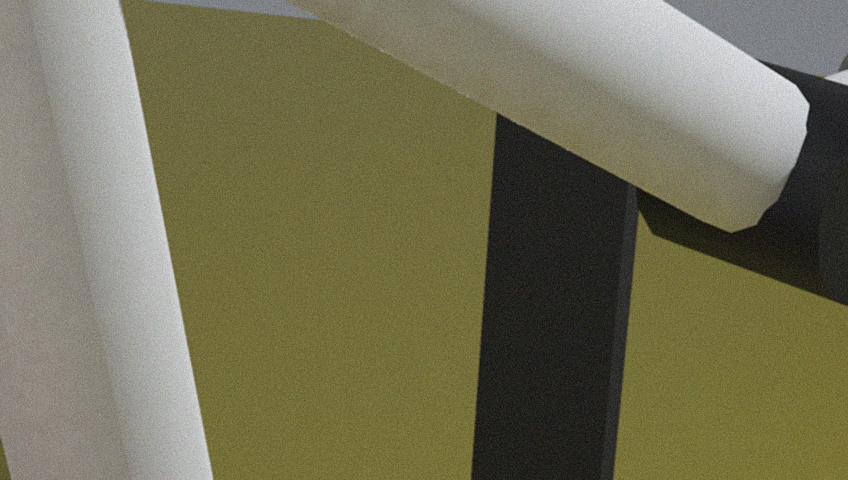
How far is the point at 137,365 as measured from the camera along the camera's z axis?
0.58 meters

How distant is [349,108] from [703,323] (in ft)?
4.14

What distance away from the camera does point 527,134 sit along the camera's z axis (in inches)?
77.02

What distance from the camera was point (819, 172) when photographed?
0.71 m

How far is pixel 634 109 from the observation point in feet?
2.18

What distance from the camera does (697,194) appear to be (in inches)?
27.90

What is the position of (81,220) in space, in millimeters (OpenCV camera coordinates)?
(-89, -5, 555)

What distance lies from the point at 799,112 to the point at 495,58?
5.57 inches

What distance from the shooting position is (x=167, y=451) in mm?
599

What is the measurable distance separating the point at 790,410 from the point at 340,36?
2.15 metres

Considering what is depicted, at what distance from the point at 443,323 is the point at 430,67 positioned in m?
2.82

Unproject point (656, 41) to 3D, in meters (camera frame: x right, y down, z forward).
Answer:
(0.072, -0.061, 0.663)

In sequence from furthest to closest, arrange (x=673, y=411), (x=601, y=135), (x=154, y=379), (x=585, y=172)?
1. (x=673, y=411)
2. (x=585, y=172)
3. (x=601, y=135)
4. (x=154, y=379)

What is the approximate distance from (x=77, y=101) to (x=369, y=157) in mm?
3681

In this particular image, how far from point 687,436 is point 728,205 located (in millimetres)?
2409

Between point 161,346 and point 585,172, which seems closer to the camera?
point 161,346

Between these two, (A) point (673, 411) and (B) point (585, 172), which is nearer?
(B) point (585, 172)

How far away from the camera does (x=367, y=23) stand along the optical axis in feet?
1.99

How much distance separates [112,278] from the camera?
0.57 m

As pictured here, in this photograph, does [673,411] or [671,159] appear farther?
[673,411]

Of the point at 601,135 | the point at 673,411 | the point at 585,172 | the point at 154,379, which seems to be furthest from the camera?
the point at 673,411

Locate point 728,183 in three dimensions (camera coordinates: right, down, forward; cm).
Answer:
(10.0, -1.9, 70.7)

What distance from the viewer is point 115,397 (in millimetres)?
582
